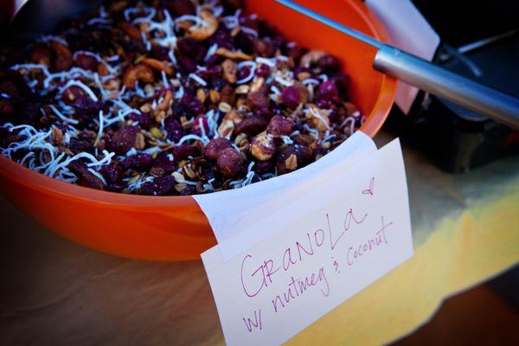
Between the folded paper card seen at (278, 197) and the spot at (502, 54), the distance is 232 mm.
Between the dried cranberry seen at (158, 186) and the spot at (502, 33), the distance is 278 mm.
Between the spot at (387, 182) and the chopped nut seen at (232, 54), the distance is 153 mm.
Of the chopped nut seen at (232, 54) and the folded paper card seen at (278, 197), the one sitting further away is the chopped nut.
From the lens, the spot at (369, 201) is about 400 mm away.
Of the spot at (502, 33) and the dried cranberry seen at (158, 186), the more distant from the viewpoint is the spot at (502, 33).
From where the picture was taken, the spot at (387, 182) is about 404 mm away.
